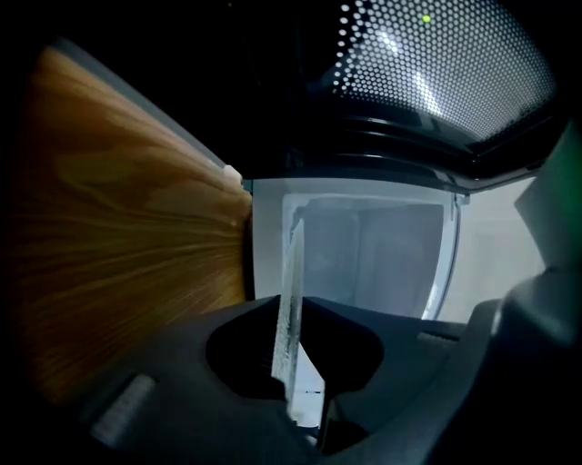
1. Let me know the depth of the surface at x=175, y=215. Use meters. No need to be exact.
0.06 m
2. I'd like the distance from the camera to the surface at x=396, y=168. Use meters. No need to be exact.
0.07 m
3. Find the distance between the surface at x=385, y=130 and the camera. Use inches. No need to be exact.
2 in
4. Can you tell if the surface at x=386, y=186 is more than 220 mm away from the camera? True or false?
False
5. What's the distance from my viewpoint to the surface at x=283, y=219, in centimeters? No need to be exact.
11 cm
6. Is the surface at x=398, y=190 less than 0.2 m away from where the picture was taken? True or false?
True
